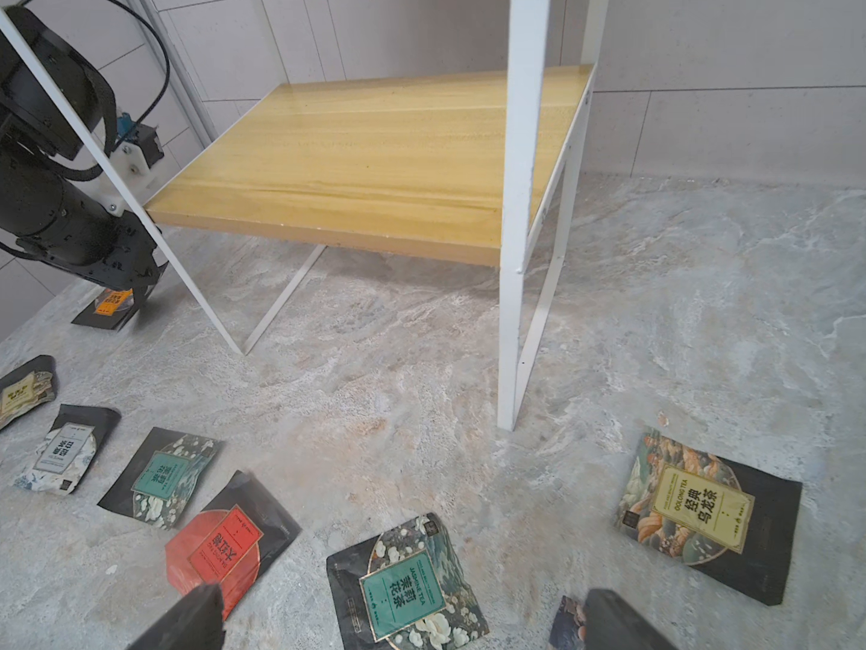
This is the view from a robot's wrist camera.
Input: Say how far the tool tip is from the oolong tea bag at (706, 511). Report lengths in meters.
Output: 0.256 m
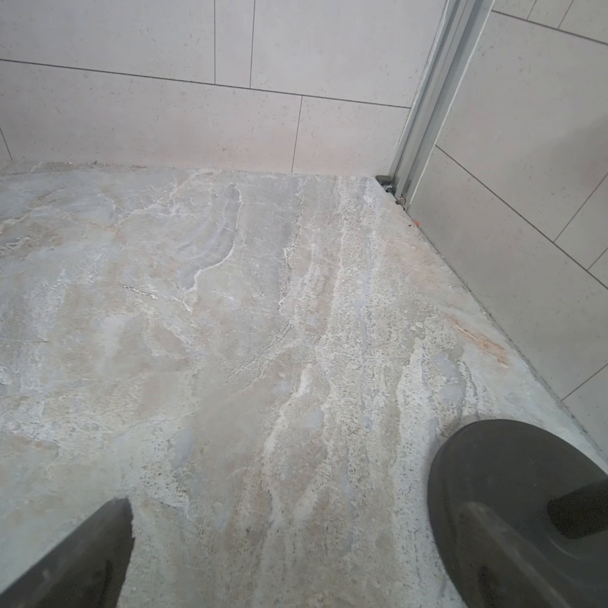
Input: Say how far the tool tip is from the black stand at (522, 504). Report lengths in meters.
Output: 0.138 m
